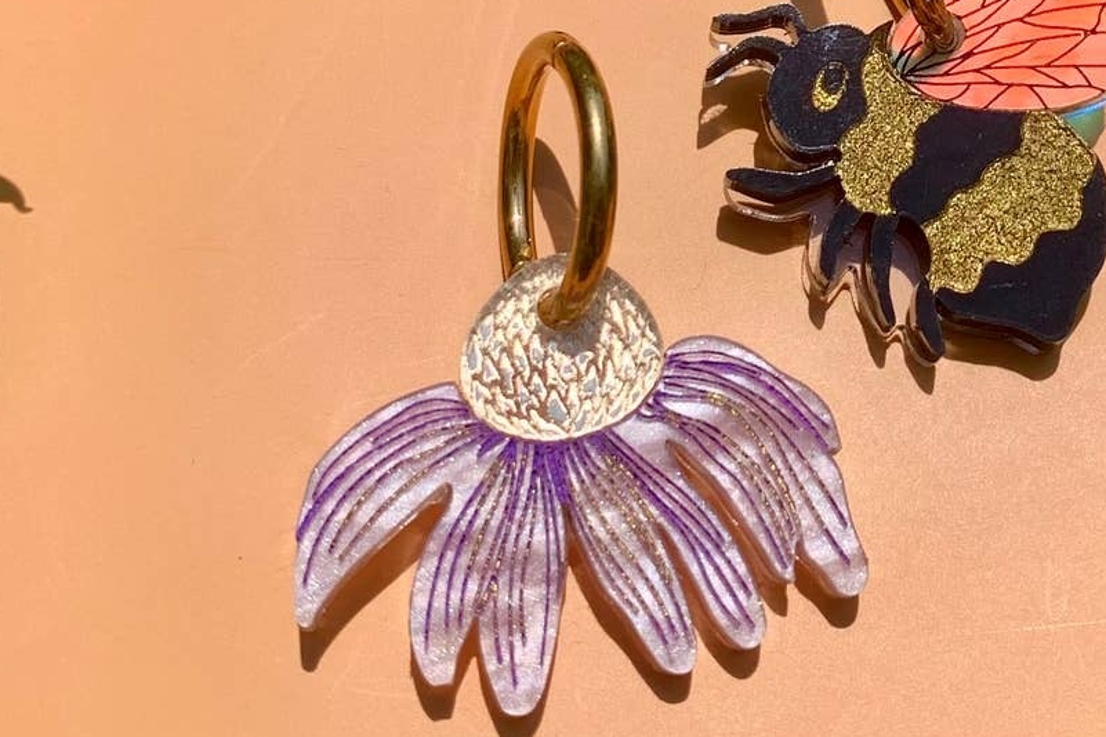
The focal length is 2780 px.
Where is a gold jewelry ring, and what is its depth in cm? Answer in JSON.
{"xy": [587, 173], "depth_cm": 19.5}
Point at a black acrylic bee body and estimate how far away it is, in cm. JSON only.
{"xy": [917, 187], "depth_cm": 21.2}
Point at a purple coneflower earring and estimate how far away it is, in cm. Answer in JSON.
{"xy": [580, 450], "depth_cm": 19.9}
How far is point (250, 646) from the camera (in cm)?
18.6
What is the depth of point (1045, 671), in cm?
19.0
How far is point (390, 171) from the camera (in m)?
0.20
